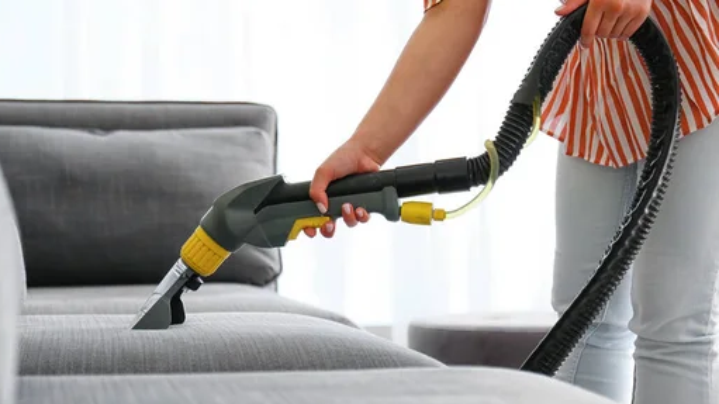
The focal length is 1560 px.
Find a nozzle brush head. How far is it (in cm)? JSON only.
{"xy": [168, 300], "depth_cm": 181.6}
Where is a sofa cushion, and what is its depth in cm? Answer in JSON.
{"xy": [201, 344], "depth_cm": 169.3}
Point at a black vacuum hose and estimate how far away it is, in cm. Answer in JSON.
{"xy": [645, 186], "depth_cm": 179.9}
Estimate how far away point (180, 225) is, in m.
2.537
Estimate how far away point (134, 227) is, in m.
2.530
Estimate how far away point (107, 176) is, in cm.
254.2
